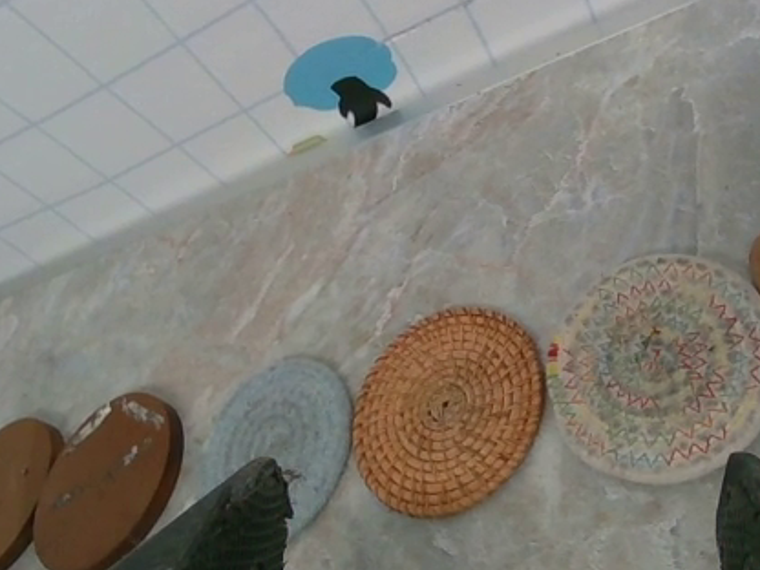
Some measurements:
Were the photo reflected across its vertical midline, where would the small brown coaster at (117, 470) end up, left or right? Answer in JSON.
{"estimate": "right"}
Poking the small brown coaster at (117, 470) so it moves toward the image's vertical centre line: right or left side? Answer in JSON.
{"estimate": "left"}
